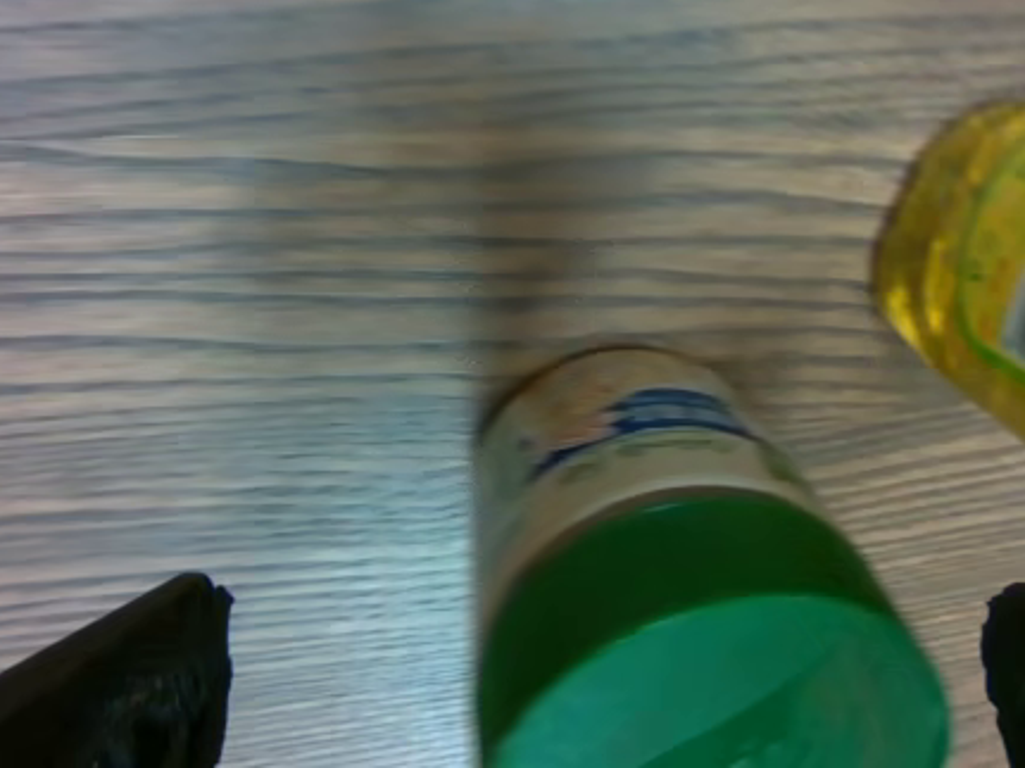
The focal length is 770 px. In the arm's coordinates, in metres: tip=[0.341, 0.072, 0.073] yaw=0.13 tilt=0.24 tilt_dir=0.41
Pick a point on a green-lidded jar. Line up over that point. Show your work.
Green-lidded jar: pixel (700, 645)
Spot straight below the gripper: (626, 619)
Error right in the image ≈ 0.008 m
Error up in the image ≈ -0.001 m
Image right, in the arm's axes = (cos(yaw), sin(yaw)) = (cos(0.13), sin(0.13)) = (0.992, 0.130)
Image up, in the arm's axes = (-sin(yaw), cos(yaw)) = (-0.130, 0.992)
Move = error right × image right + error up × image up = 0.008 × (0.992, 0.130) + (-0.001) × (-0.130, 0.992) = (0.008, 0.000) m
Goal = tip + move = (0.341, 0.072) + (0.008, 0.000) = (0.349, 0.072) m
Distance to move = √(0.008² + 0.000²) = 0.008 m
Lined up to begin with (within 0.02 m)? 0.008 < 0.02, so yes
